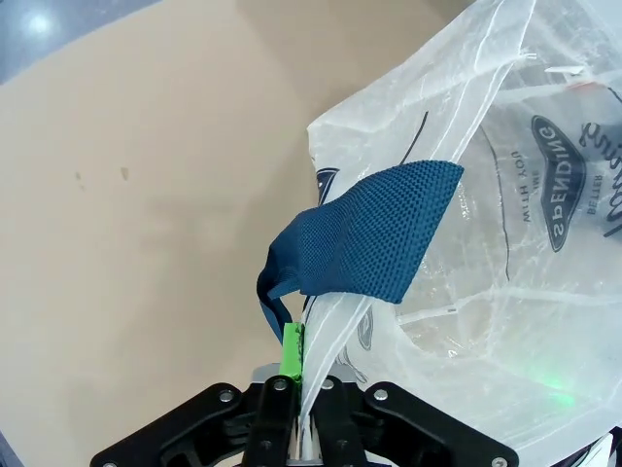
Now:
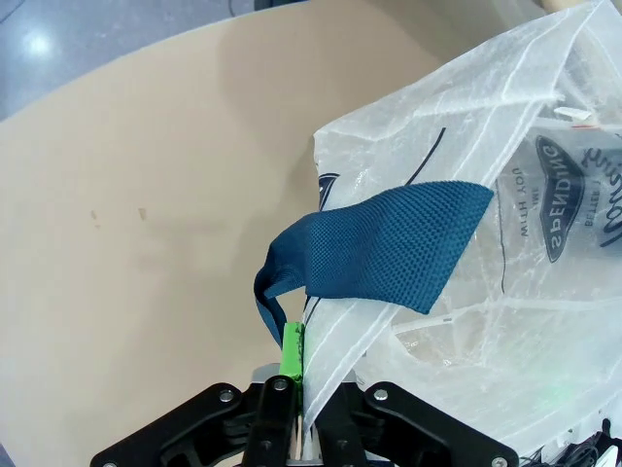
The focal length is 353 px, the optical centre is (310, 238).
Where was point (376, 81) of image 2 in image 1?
[363, 43]
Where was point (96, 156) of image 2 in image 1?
[82, 118]
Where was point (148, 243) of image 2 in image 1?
[129, 203]
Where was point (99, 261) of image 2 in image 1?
[82, 221]
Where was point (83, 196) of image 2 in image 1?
[68, 157]
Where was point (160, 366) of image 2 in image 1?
[139, 327]
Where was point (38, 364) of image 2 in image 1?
[22, 327]
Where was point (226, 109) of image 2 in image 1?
[210, 70]
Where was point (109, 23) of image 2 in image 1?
out of view
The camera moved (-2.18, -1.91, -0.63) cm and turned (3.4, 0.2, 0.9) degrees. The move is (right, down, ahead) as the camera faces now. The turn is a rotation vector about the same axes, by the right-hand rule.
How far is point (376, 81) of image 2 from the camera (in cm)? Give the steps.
Same point in image 1: (363, 43)
Lens distortion: too large to triangulate
Depth by eye ≈ 38.2 cm
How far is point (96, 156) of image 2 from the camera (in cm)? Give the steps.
Same point in image 1: (82, 118)
Lens distortion: too large to triangulate
Depth by eye ≈ 33.1 cm
